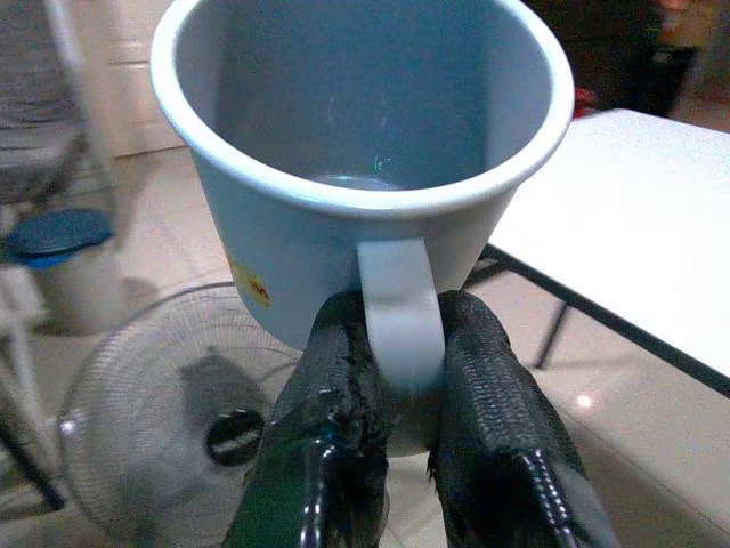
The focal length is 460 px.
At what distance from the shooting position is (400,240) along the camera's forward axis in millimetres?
79

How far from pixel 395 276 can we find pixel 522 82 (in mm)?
55

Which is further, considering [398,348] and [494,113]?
[494,113]

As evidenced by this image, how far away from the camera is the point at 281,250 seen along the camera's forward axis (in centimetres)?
9.1

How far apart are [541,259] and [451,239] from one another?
1.267ft

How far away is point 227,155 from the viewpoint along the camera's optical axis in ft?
0.243

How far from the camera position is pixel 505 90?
0.352 feet

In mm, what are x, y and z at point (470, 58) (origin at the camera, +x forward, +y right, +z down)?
(111, 25, -50)

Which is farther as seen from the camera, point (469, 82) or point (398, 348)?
point (469, 82)

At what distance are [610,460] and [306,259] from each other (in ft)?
3.409

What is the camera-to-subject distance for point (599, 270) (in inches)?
16.97

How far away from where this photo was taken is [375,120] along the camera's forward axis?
141 mm

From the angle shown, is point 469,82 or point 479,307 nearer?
point 479,307

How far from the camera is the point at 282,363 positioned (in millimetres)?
706

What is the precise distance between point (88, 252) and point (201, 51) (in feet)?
3.872

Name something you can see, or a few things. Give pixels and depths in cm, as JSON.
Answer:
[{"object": "pale blue mug", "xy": [365, 148], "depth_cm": 15.0}]

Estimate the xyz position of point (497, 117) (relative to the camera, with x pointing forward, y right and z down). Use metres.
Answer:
(0.115, 0.033, -0.038)

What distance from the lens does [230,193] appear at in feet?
0.267
